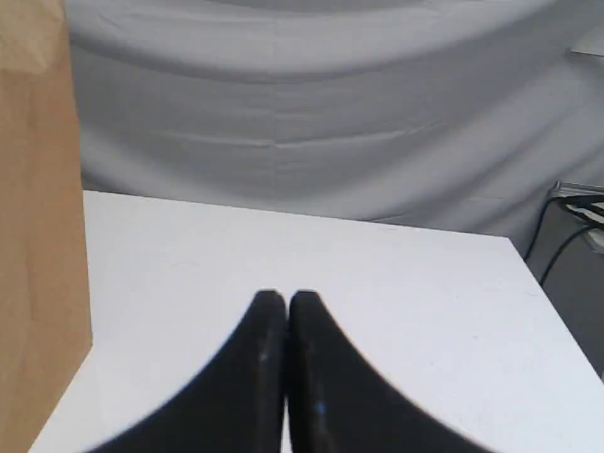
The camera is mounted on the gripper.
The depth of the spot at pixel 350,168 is 128 centimetres.
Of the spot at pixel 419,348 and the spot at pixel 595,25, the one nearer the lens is the spot at pixel 419,348.
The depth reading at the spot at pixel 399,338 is 52 centimetres.
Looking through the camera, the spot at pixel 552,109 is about 127 centimetres away.
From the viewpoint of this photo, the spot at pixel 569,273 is 124 centimetres away.
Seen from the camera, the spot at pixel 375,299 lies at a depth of 57 centimetres.
